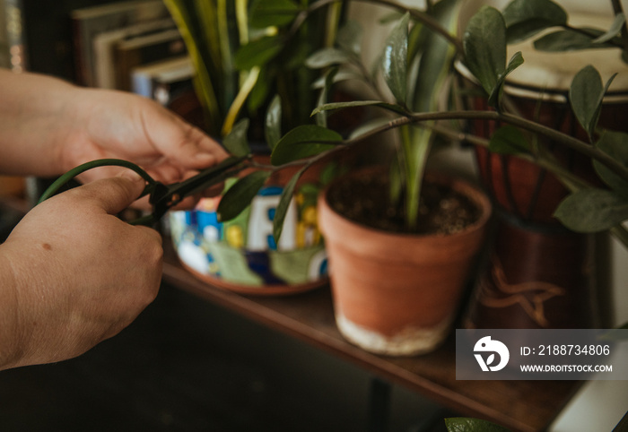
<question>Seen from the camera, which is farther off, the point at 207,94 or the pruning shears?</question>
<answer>the point at 207,94</answer>
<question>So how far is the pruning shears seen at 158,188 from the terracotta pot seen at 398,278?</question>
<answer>11.4 inches</answer>
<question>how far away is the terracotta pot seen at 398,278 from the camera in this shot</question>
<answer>33.0 inches</answer>
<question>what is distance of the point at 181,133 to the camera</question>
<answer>29.5 inches</answer>
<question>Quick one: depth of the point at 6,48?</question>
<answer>39.7 inches</answer>
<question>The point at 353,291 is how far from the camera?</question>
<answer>34.3 inches</answer>
